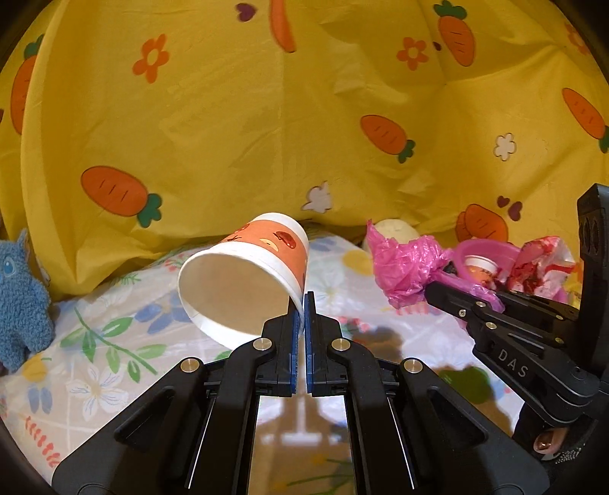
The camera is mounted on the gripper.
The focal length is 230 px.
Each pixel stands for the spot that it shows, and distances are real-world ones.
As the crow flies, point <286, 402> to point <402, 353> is 149 mm.
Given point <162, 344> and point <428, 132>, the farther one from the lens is point <428, 132>.
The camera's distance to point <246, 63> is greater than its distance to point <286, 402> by 32 mm.
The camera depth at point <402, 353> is 243 mm.
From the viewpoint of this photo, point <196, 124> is 270 mm away.
